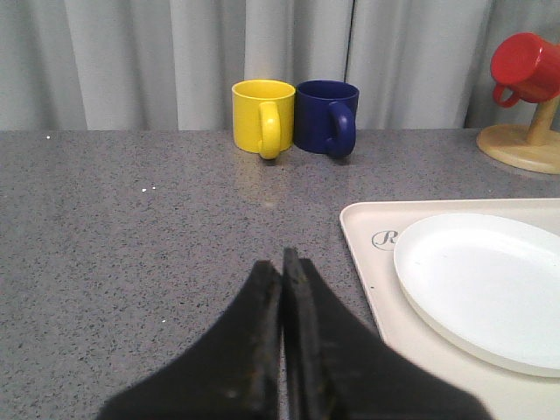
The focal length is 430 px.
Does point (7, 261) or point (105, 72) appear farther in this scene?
point (105, 72)

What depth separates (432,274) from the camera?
38.6cm

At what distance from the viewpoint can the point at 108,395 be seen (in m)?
0.281

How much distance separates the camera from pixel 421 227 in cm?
42.6

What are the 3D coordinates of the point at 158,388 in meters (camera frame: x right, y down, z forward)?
(-0.017, 0.028, 0.061)

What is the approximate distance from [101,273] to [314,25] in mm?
435

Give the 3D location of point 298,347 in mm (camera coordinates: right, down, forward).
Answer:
(4, 33, 91)

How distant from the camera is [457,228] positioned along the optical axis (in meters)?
0.435

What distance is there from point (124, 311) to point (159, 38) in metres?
0.427

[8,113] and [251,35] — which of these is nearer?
[251,35]

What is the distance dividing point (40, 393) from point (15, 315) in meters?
0.084

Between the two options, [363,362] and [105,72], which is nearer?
[363,362]

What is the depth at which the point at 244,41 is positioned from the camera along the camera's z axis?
63.0 cm

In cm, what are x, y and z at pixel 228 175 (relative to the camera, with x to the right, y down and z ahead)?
(-6.6, -1.9, 54.4)

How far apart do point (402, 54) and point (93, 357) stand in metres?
0.565

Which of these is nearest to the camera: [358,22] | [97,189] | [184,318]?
[184,318]

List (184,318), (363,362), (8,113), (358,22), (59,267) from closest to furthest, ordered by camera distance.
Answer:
(363,362), (184,318), (59,267), (358,22), (8,113)

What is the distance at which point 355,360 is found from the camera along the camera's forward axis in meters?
0.070

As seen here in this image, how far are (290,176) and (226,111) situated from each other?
195 millimetres

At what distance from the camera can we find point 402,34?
0.630 m

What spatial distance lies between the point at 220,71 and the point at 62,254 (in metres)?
0.355

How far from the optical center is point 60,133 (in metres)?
0.644

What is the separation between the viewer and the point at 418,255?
0.408 metres
